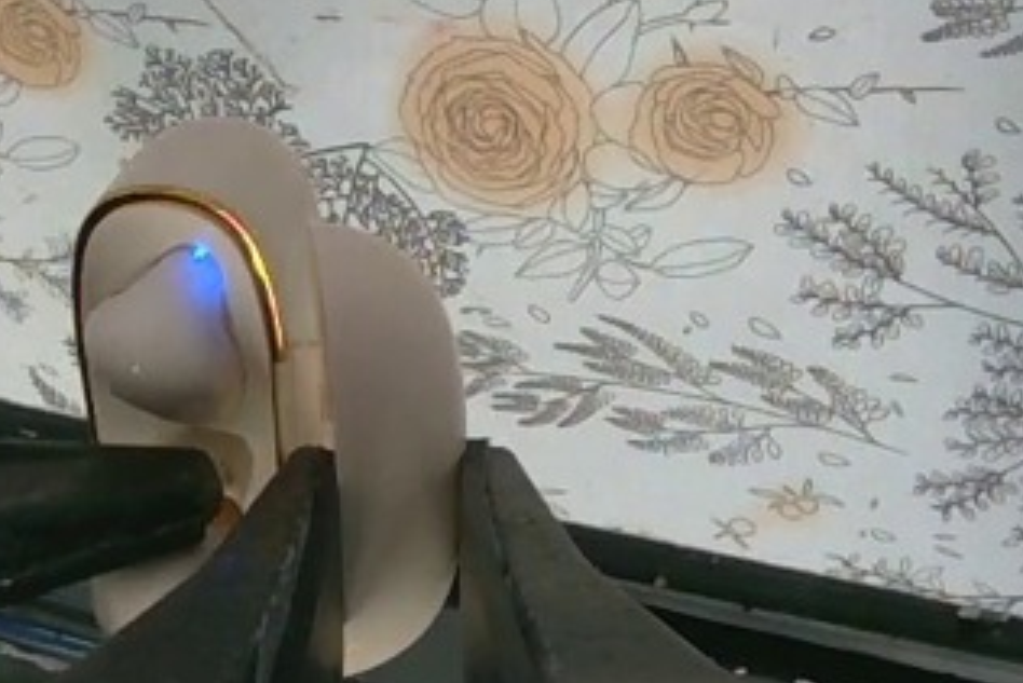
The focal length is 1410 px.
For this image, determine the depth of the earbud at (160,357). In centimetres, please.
14.4 centimetres.

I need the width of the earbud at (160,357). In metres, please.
0.016 metres.

